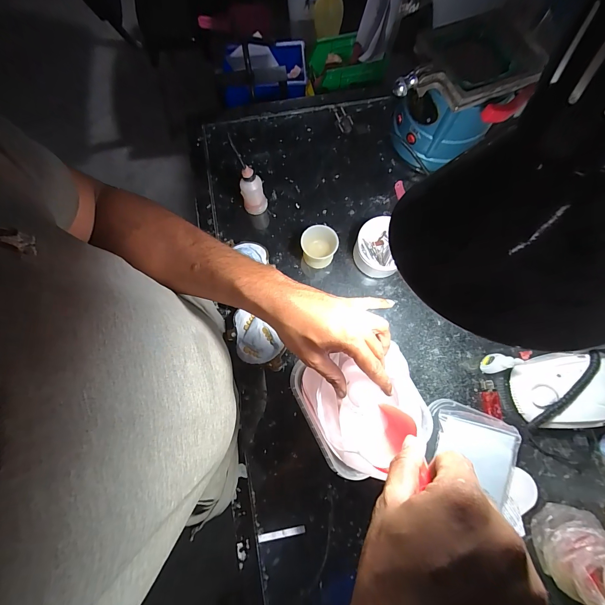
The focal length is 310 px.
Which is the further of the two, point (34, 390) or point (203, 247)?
point (203, 247)

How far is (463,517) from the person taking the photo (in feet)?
0.487

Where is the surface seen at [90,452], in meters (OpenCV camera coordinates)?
(-0.114, 0.081, 0.168)

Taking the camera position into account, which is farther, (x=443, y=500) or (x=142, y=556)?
(x=142, y=556)

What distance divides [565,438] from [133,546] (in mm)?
620

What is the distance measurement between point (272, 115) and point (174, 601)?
4.775 feet

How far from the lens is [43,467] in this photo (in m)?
0.143

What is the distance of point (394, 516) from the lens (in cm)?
16.5

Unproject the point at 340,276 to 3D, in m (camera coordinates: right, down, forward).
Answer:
(0.070, -0.047, 0.564)

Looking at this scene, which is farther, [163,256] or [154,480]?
[163,256]

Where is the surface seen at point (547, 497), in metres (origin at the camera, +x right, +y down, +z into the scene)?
(0.375, 0.300, 0.476)

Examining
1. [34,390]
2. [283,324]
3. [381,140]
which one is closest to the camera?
[34,390]

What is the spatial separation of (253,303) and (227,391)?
0.105m

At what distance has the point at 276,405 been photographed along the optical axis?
0.518 meters

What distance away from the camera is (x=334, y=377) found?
0.335 metres

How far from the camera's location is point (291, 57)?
77.4cm

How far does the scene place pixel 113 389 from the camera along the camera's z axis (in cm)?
19.1

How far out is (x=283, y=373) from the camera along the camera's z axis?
0.523 metres

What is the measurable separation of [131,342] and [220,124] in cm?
57.3

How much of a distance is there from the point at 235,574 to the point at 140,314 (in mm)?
1247

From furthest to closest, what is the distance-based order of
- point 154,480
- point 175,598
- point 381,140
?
point 175,598 > point 381,140 > point 154,480

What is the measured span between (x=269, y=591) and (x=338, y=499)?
0.512 ft

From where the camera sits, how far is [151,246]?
1.050 feet
